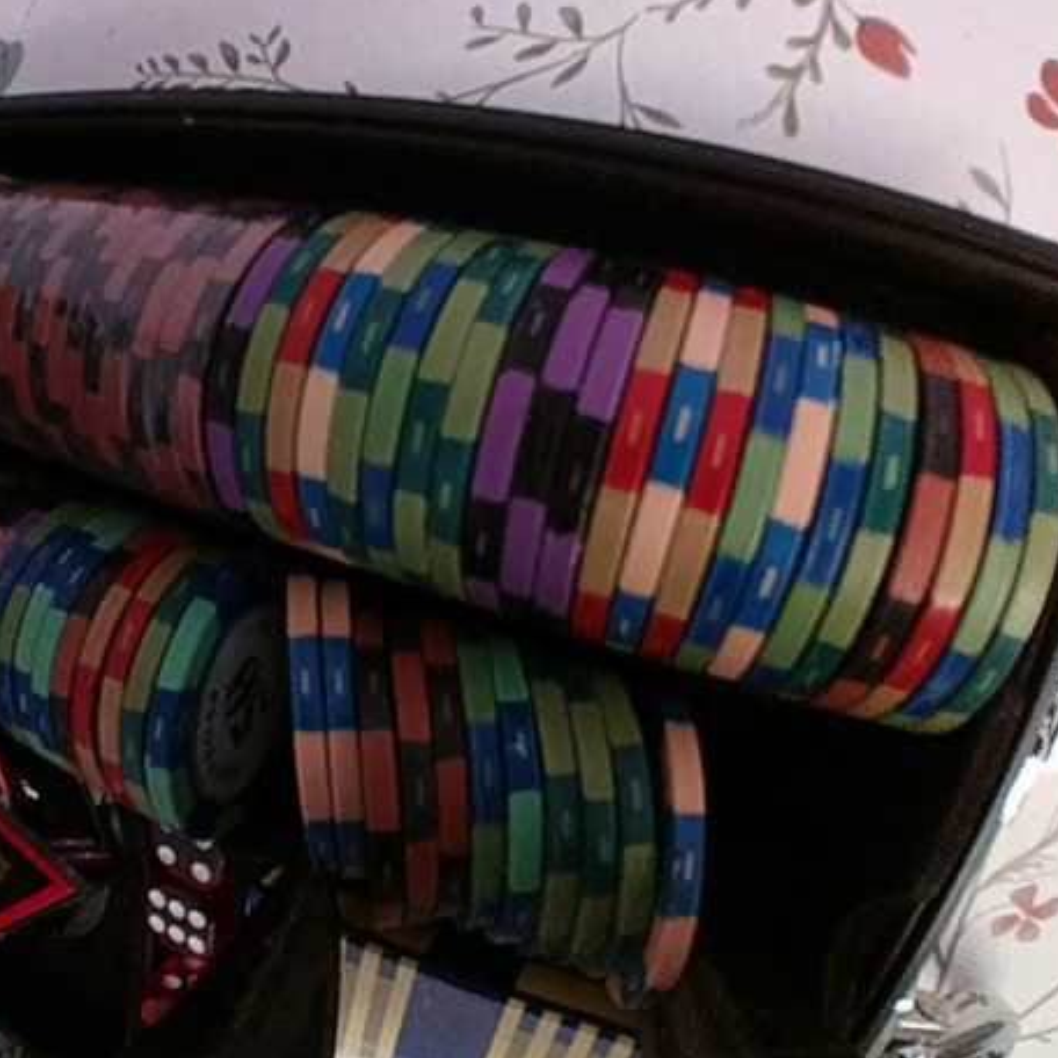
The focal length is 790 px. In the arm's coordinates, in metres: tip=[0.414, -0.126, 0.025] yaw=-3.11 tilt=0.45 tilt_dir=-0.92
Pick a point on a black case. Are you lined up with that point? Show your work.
Black case: pixel (852, 827)
Spot straight below the gripper: (490, 897)
Offset right in the image: about 0.044 m
Offset up in the image: about 0.017 m
Image right, in the arm's axes = (cos(yaw), sin(yaw)) = (cos(-3.11), sin(-3.11)) = (-1.000, -0.032)
Image up, in the arm's axes = (-sin(yaw), cos(yaw)) = (0.032, -1.000)
Move = offset right * image right + offset up * image up = 0.044 * (-1.000, -0.032) + 0.017 * (0.032, -1.000) = (-0.043, -0.018) m
Target = tip + move = (0.414, -0.126) + (-0.043, -0.018) = (0.371, -0.144) m
Length of the move = sqrt((-0.043)^2 + (-0.018)^2) = 0.047 m
Lined up (within 0.02 m)? 0.047 >= 0.02, so no
